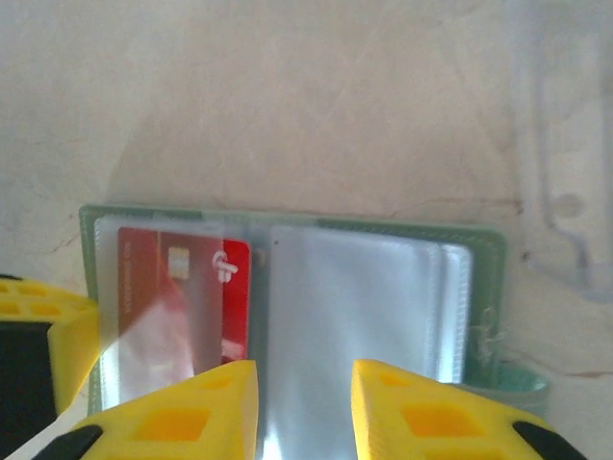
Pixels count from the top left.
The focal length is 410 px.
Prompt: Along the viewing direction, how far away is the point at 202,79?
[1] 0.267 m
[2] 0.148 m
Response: [2] 0.148 m

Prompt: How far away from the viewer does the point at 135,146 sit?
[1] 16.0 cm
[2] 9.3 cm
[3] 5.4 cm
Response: [1] 16.0 cm

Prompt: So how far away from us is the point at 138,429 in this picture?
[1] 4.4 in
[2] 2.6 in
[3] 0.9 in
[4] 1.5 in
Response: [2] 2.6 in

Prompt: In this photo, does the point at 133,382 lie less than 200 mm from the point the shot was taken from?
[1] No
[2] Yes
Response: [2] Yes

